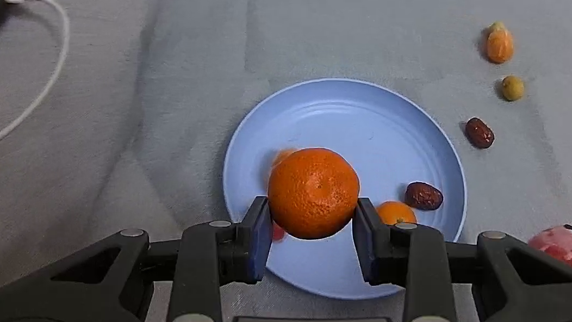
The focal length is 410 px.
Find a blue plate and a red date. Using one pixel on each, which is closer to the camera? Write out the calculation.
Blue plate: pixel (354, 127), depth: about 37.0 cm
Red date: pixel (423, 196), depth: about 32.2 cm
Comparison: 32.2 < 37.0
Closer: red date
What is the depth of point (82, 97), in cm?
23.4
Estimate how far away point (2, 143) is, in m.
0.176
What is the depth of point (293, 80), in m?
0.405
